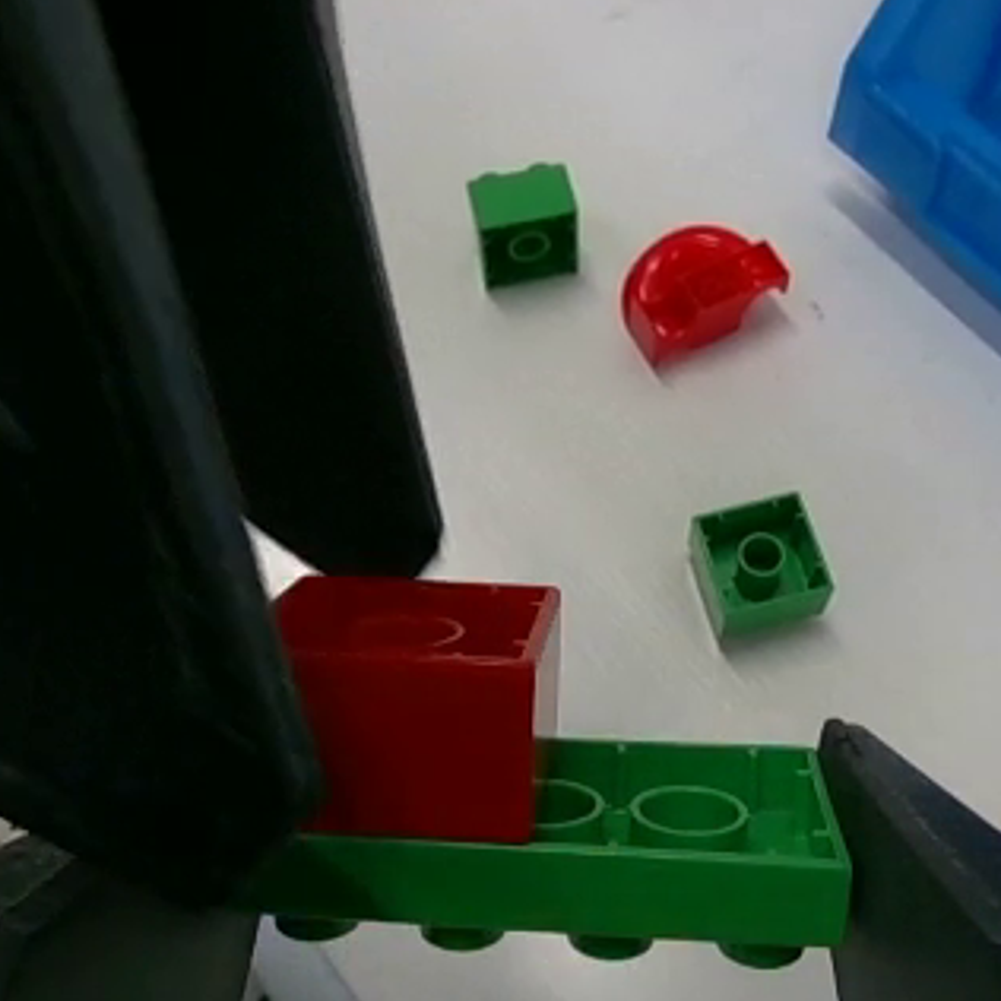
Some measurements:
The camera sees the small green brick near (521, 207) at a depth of 0.38 m.
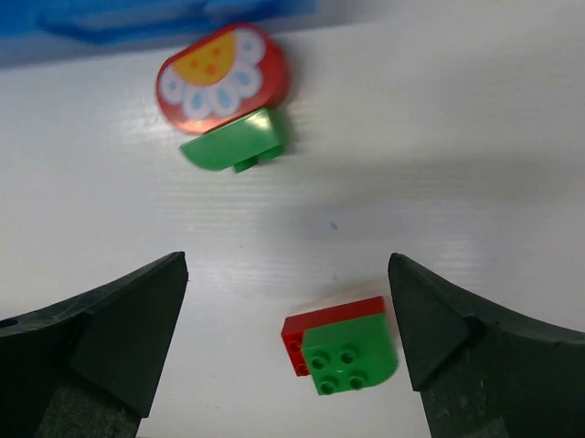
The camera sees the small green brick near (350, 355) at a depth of 0.19 m.
